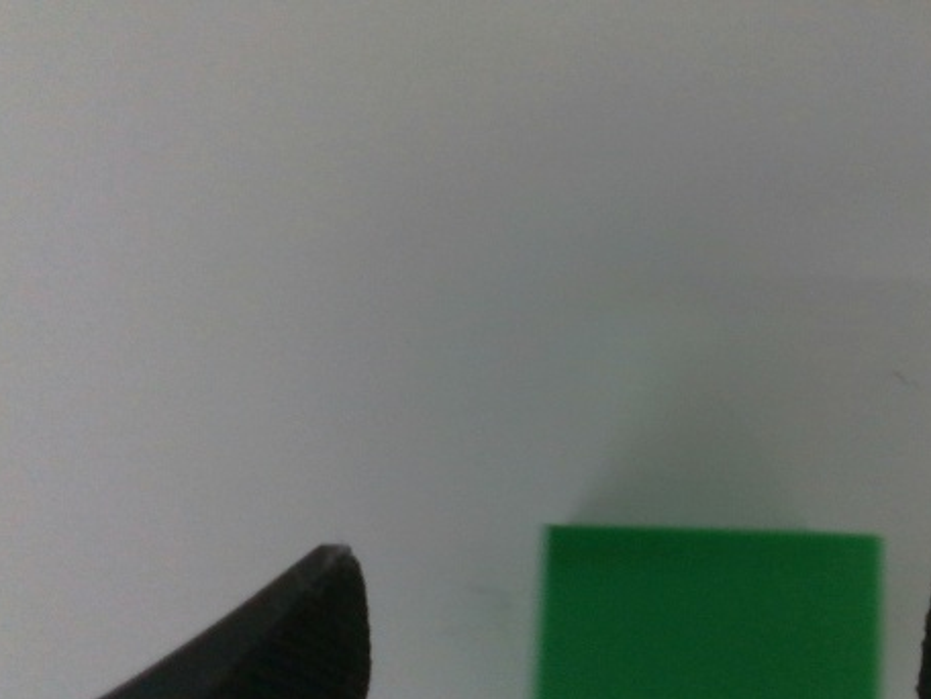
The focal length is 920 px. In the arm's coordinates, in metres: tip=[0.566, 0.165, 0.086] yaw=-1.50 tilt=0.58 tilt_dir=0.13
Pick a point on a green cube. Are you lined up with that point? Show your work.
Green cube: at (711, 628)
Where the gripper would land: (648, 605)
Gap right in the picture ≈ 0.010 m
Gap up in the picture ≈ -0.004 m
Picture right, in the arm's axes = (cos(yaw), sin(yaw)) = (cos(-1.50), sin(-1.50)) = (0.071, -0.997)
Picture up, in the arm's axes = (-sin(yaw), cos(yaw)) = (0.997, 0.071)
Move = gap right · picture right + gap up · picture up = 0.010 · (0.071, -0.997) + (-0.004) · (0.997, 0.071) = (-0.003, -0.010) m
Goal = tip + move = (0.566, 0.165) + (-0.003, -0.010) = (0.563, 0.155) m
Length of the move = √((-0.003)² + (-0.010)²) = 0.010 m
Lined up (within 0.02 m)? 0.010 < 0.02, so yes
